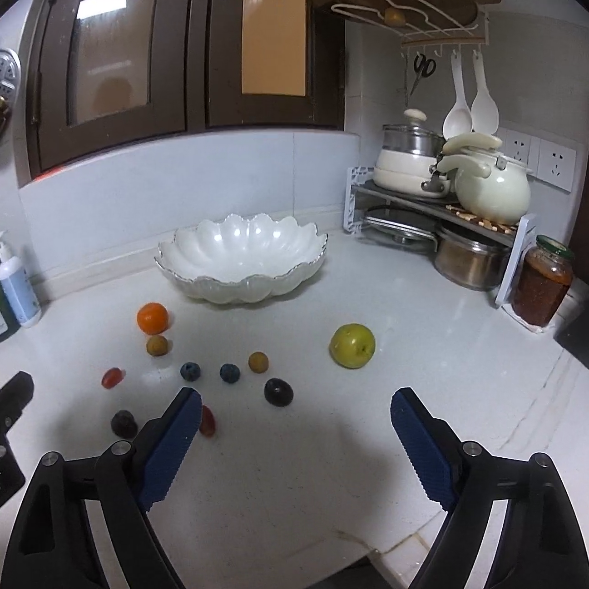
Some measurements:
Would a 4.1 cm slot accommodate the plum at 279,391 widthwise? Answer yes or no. Yes.
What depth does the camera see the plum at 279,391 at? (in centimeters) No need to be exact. It's about 26 cm away.
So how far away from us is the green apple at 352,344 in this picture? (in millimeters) The camera is 282 mm from the green apple at 352,344.
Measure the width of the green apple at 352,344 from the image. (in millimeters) Best guess: 49 mm.
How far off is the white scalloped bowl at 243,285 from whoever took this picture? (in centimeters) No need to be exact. 34 cm or so.
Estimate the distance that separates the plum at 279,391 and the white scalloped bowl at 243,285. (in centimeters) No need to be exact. About 14 cm, straight-line.
